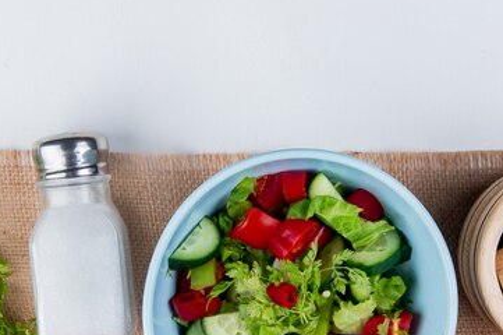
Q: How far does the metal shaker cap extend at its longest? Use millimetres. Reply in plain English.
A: The estimated length of the metal shaker cap is 35 mm.
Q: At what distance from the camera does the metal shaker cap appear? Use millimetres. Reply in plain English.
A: The estimated depth of the metal shaker cap from the camera is 579 mm.
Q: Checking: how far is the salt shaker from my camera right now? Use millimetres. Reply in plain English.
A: The range from the camera to the salt shaker is 588 mm.
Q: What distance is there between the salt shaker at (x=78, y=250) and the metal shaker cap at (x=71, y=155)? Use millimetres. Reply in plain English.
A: Going straight from the salt shaker at (x=78, y=250) to the metal shaker cap at (x=71, y=155) covers 46 mm.
